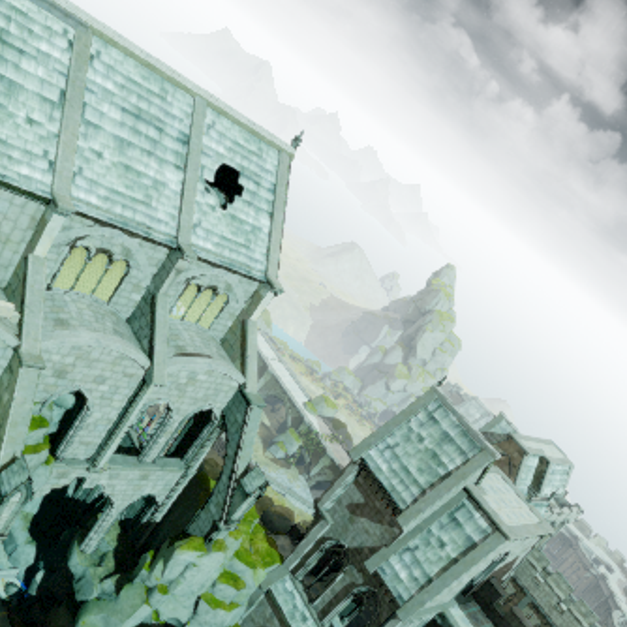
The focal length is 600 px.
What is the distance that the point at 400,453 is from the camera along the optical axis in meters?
32.1

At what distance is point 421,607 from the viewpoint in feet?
93.5

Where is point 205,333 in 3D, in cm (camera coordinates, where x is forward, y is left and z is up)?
(3382, 577, -127)

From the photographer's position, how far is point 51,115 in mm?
26019

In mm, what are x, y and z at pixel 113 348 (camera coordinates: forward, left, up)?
(27254, 8625, -1693)

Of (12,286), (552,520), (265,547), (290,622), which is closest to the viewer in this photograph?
(12,286)

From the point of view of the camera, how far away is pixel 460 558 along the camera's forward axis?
29.2 m

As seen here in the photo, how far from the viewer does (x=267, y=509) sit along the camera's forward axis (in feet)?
158

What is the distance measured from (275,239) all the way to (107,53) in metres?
11.4

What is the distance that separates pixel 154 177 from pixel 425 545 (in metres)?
22.6

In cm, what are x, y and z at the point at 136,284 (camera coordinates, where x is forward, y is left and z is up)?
(3024, 838, 120)

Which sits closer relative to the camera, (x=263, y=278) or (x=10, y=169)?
(x=10, y=169)

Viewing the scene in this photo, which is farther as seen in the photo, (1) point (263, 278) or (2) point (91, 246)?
(1) point (263, 278)

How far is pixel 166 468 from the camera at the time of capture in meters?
33.7

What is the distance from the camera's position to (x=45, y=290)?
91.7 feet

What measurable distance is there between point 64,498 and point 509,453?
116 feet

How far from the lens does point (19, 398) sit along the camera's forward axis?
79.4ft

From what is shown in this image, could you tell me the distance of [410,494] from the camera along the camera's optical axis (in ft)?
100

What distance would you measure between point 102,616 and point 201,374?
48.5 ft

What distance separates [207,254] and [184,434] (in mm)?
11460

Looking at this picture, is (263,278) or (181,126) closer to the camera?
(181,126)

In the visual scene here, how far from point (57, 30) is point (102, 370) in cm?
1373

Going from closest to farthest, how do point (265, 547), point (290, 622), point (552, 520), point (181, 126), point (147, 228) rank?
1. point (147, 228)
2. point (181, 126)
3. point (290, 622)
4. point (265, 547)
5. point (552, 520)
